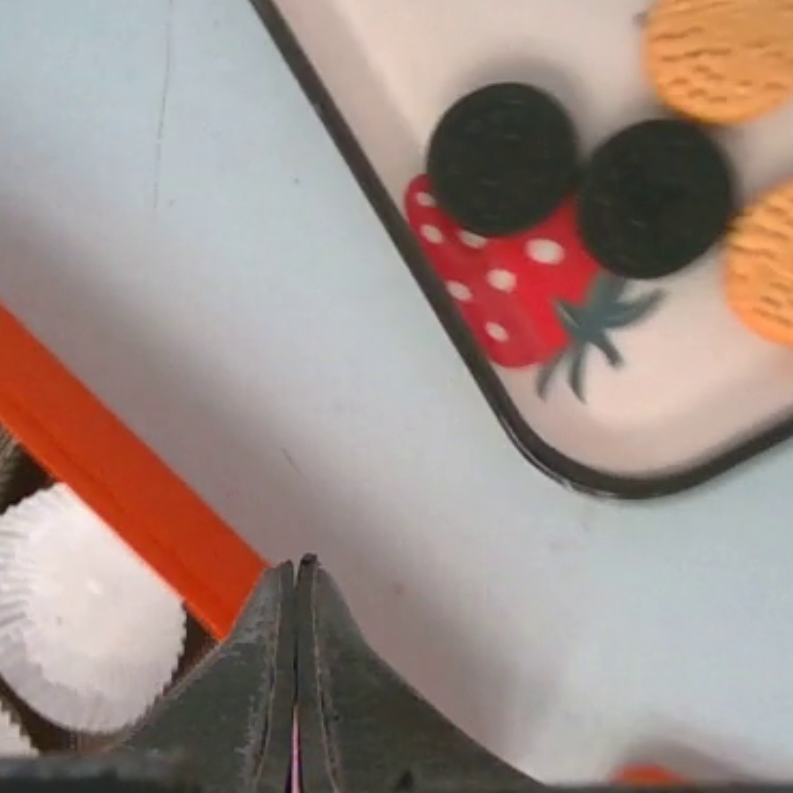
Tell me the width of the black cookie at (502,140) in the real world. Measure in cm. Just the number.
4.4
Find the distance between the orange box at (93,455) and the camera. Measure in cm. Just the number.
30.9
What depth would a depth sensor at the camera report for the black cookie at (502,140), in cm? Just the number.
27.9
